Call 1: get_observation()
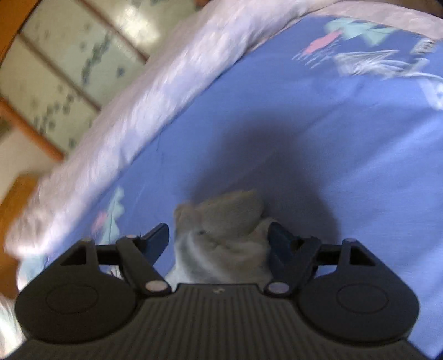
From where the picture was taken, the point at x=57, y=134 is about 158.1cm away.
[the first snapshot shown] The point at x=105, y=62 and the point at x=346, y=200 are 190.4cm apart.
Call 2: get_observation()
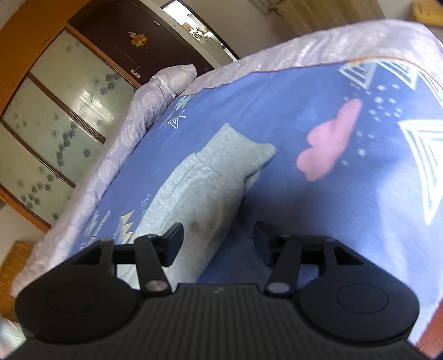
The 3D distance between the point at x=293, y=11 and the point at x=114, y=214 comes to 105.7cm.
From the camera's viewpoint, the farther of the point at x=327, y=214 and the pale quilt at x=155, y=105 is the pale quilt at x=155, y=105.
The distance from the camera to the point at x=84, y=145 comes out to 184.7cm.
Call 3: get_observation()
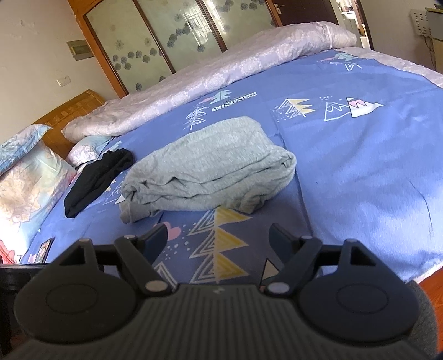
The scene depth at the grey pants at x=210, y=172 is 32.7cm.
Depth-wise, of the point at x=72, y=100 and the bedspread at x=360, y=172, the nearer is the bedspread at x=360, y=172.
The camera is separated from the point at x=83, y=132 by 115.8cm.
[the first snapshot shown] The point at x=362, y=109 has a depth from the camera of 16.3cm.
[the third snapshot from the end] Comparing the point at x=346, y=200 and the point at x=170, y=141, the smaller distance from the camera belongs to the point at x=346, y=200.
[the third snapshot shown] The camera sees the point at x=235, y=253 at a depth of 22.4cm.
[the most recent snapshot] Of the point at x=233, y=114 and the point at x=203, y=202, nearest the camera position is the point at x=203, y=202.
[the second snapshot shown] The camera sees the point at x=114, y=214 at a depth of 49.9cm.
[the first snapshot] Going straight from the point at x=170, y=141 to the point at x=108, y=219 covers 21.9cm.
